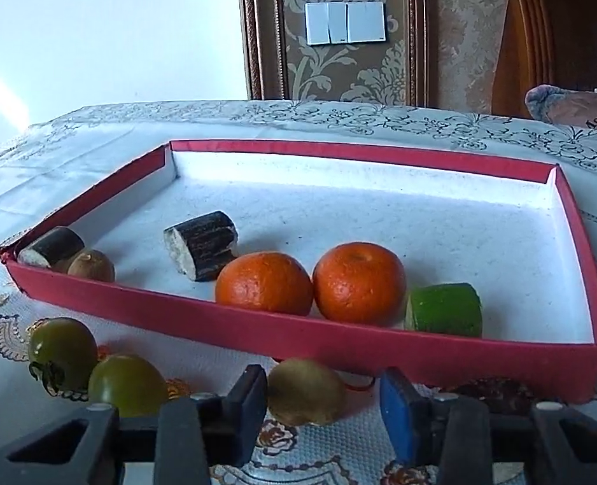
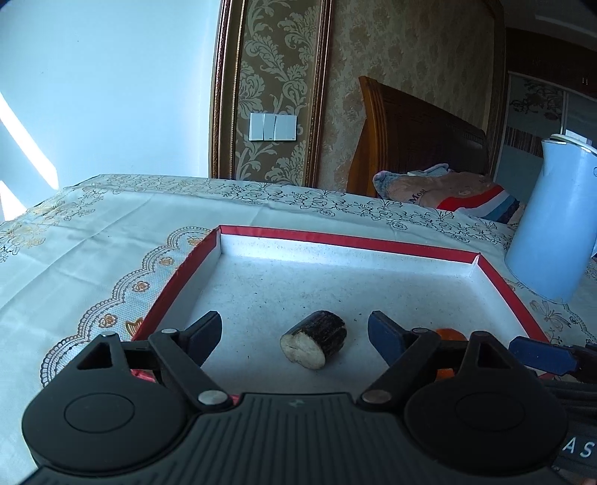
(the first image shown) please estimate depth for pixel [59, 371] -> 18.4 cm
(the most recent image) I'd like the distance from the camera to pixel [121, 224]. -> 34.2 cm
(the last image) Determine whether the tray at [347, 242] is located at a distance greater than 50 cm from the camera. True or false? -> false
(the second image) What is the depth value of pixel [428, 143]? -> 129.3 cm
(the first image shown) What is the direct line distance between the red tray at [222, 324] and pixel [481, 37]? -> 113.1 cm
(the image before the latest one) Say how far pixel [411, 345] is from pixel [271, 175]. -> 22.8 cm
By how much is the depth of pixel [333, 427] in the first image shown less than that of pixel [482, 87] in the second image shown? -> 155.5 cm
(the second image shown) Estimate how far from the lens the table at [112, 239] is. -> 30.5 cm
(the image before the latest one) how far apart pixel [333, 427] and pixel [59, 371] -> 12.0 cm
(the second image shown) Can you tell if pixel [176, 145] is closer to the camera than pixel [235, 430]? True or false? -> false
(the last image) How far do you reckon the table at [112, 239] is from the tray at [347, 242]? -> 29.1 cm
